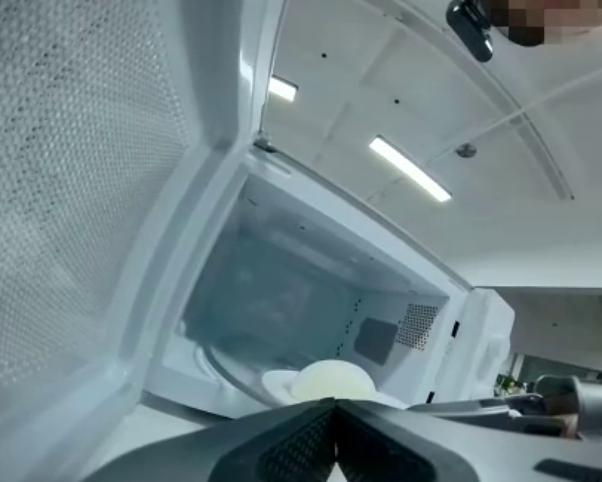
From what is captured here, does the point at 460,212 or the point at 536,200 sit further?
the point at 460,212

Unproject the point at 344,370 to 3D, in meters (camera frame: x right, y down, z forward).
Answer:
(0.037, 0.115, 0.174)

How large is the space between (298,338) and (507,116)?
2676 mm

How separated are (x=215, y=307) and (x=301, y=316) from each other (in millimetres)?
170

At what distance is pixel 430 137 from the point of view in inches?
112.23

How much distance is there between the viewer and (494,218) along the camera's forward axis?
2.886m

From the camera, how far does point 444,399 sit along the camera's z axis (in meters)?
0.203

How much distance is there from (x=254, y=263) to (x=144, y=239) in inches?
12.76

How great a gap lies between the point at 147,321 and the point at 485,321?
1.172 feet

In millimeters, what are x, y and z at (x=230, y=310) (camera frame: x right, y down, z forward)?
(-134, 126, 400)

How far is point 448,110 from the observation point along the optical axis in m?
2.346

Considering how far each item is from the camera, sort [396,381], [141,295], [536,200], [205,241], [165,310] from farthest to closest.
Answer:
[536,200], [396,381], [205,241], [165,310], [141,295]

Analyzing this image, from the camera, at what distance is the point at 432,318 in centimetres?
25.7

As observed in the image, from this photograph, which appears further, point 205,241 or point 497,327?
point 497,327

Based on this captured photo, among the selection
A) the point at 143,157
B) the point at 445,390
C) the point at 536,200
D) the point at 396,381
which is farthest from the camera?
the point at 536,200

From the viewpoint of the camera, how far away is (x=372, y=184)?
4.459 m

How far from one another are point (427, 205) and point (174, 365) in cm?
463.6

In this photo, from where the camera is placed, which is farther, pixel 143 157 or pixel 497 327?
pixel 497 327

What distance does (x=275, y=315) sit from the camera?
0.425 metres

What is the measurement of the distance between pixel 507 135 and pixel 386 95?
1.612m

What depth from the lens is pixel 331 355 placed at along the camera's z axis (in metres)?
0.436

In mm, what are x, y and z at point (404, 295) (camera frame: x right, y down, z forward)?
(169, 87, 332)

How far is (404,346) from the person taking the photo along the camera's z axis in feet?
0.901
